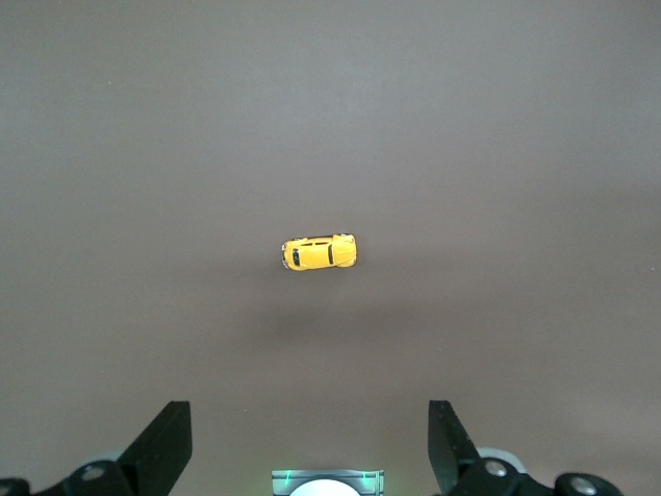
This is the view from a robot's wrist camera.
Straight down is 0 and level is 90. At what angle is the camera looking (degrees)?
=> 12
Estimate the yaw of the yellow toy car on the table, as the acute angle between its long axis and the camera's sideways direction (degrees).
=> 4
